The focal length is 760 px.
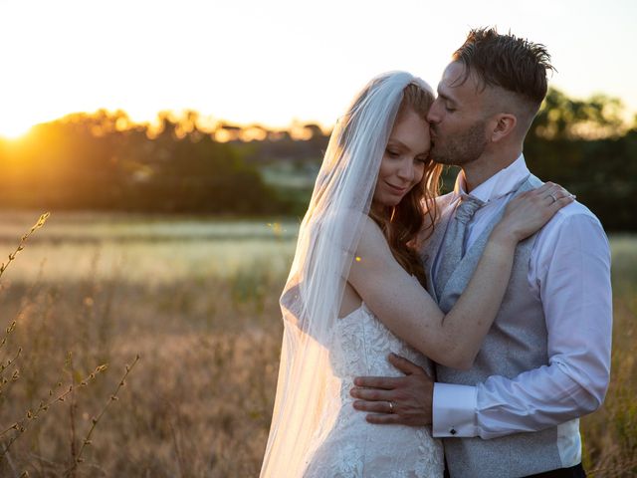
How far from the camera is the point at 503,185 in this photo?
3.04m

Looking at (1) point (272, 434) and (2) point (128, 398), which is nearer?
(1) point (272, 434)

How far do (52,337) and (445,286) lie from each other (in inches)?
130

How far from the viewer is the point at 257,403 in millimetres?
5500

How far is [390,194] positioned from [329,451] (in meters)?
1.06

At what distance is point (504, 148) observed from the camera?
3.08 m

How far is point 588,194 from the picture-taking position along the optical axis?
1540 inches

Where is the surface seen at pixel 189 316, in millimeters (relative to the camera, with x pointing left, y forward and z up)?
(1990, 11734, -1191)

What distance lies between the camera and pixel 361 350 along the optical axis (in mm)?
2906

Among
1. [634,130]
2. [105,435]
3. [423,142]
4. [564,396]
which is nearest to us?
[564,396]

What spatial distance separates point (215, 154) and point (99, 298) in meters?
36.5

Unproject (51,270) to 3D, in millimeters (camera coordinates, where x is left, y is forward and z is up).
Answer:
(5277, 15008, -619)

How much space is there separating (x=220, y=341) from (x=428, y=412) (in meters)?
4.41

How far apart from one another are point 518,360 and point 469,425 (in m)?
0.30

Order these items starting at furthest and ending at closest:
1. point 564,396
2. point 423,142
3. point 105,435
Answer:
point 105,435 > point 423,142 > point 564,396

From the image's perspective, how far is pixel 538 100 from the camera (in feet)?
10.2

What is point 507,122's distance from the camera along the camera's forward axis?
3.04 m

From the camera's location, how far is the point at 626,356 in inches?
205

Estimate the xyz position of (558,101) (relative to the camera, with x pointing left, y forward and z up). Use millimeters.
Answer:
(-14114, 44625, 8095)

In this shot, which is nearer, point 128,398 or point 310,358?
point 310,358

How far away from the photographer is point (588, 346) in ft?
8.58

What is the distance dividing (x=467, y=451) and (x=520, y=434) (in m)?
0.20

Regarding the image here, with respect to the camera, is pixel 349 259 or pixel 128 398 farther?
pixel 128 398
